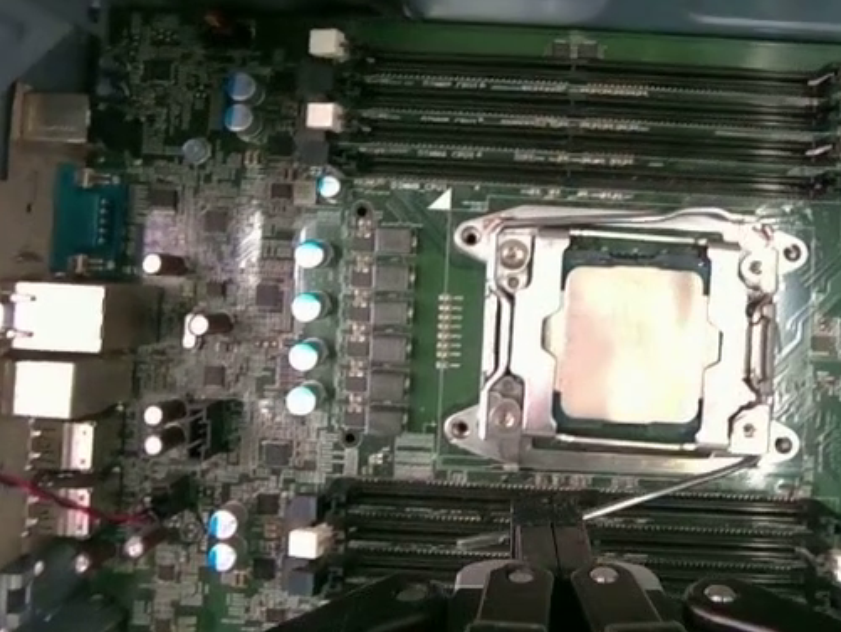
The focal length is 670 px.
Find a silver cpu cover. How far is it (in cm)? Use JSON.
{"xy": [608, 345], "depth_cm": 18.6}
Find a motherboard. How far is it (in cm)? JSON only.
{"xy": [467, 269], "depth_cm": 19.4}
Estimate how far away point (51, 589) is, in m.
0.179
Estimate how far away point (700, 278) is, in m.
0.190
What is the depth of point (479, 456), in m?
0.193
